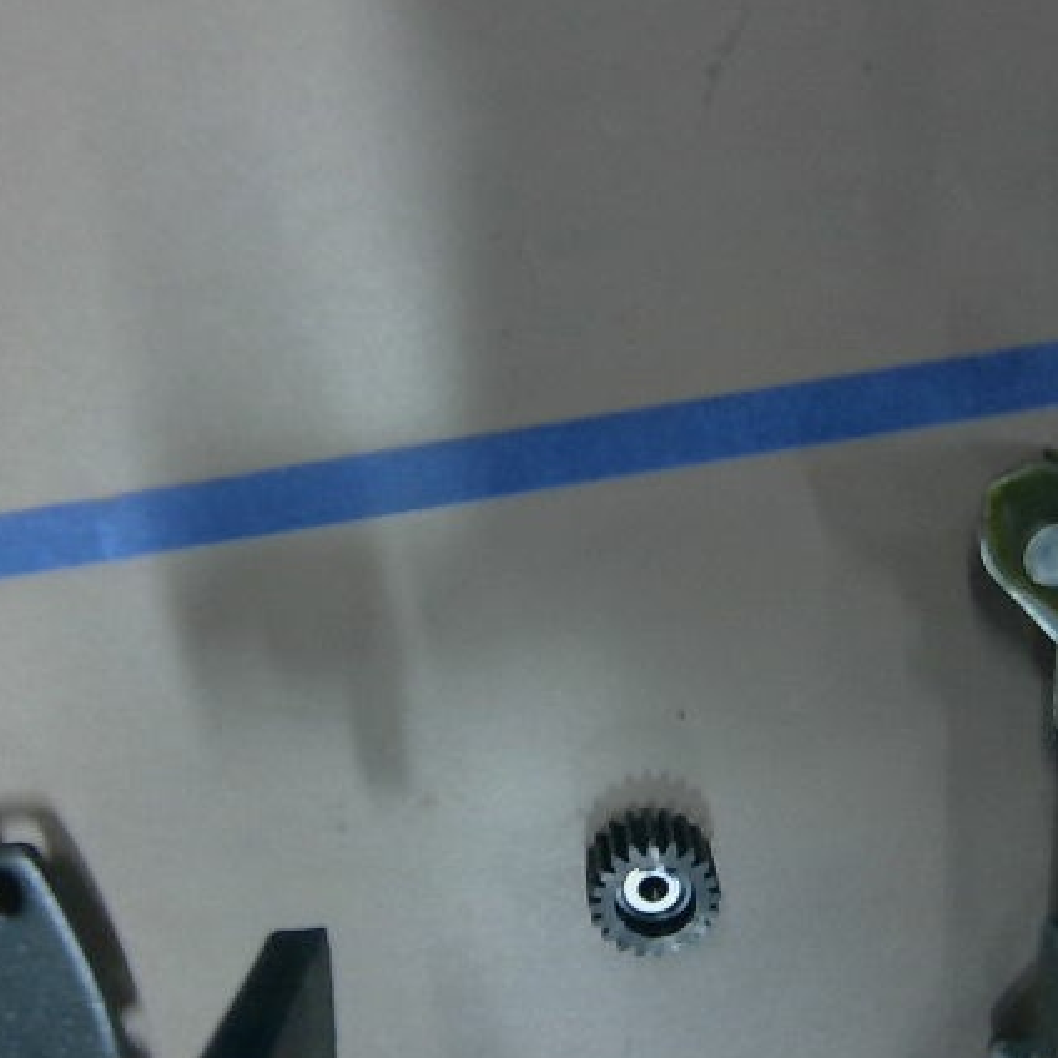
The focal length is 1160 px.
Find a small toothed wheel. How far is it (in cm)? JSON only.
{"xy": [650, 867], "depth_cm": 18.8}
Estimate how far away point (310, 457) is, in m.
0.17
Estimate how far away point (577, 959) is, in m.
0.20
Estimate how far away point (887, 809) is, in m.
0.20
